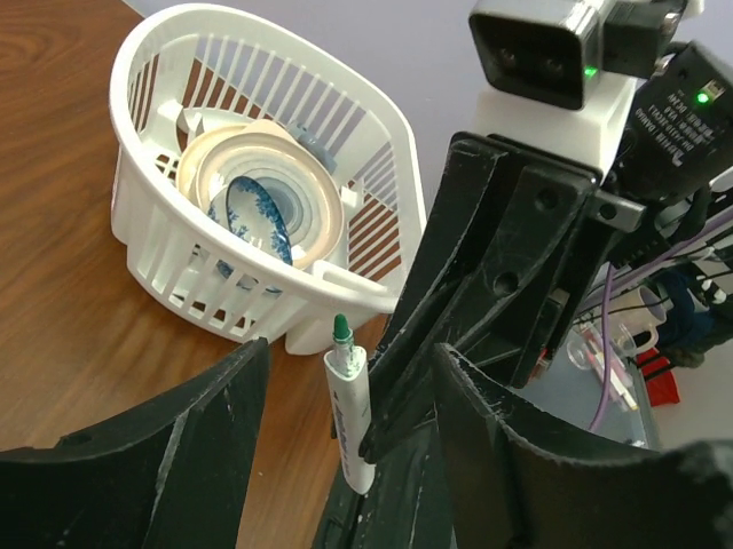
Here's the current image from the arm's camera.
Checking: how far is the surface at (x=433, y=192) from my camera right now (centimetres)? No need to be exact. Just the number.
81

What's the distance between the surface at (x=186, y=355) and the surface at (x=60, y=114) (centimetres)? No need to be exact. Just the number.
32

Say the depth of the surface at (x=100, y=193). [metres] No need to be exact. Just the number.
0.47

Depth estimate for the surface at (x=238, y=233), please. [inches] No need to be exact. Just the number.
19

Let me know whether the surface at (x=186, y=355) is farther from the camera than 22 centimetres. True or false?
true

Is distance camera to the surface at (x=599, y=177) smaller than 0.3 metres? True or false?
true

